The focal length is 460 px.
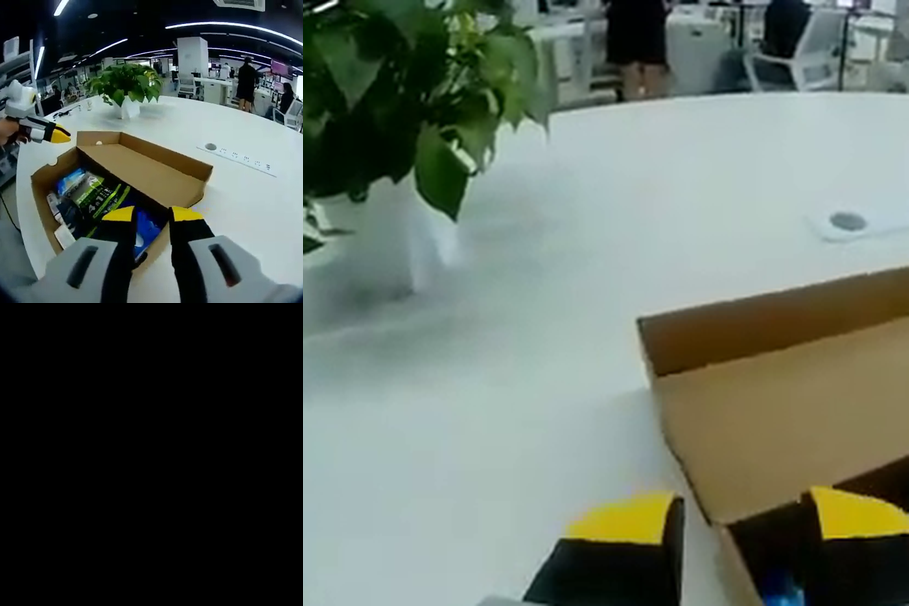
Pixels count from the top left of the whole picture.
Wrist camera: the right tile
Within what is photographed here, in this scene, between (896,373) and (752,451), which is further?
(896,373)

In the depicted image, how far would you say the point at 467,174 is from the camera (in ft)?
1.115

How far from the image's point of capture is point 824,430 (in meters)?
0.182

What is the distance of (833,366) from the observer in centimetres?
24.7

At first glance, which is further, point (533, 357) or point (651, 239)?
point (651, 239)

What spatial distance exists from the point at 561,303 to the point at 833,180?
15.10 inches

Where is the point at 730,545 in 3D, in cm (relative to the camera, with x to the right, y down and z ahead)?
(3.7, 8.2, 13.7)

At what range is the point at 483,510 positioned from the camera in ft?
0.850

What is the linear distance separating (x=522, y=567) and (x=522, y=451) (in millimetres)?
80

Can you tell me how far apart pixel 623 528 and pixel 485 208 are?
1.796 feet

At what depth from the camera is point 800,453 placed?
17.0cm

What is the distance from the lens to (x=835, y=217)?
1.491 ft

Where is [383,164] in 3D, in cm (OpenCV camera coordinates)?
(-20.0, -11.1, 35.4)

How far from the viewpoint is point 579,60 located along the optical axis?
281.4cm

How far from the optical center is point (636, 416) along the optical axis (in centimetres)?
29.8

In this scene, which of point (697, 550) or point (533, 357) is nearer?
point (697, 550)

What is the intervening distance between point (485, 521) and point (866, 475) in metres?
0.214
